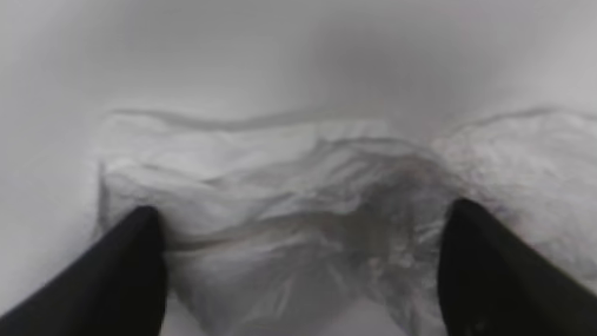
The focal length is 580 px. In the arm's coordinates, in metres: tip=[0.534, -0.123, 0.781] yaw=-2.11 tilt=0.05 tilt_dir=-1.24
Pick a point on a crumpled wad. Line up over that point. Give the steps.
Crumpled wad: pixel (379, 213)
Where the gripper would land: (305, 254)
Offset right in the picture ≈ 0.015 m
Offset up in the picture ≈ 0.009 m
Picture right, in the arm's axes = (cos(yaw), sin(yaw)) = (cos(-2.11), sin(-2.11)) = (-0.513, -0.858)
Picture up, in the arm's axes = (-sin(yaw), cos(yaw)) = (0.858, -0.513)
Move = offset right · picture right + offset up · picture up = 0.015 · (-0.513, -0.858) + 0.009 · (0.858, -0.513) = (0.000, -0.017) m
Goal = tip + move = (0.534, -0.123) + (0.000, -0.017) = (0.534, -0.140) m
Distance to move = √(0.000² + (-0.017)²) = 0.017 m
Lined up to begin with (within 0.02 m)? 0.017 < 0.02, so yes
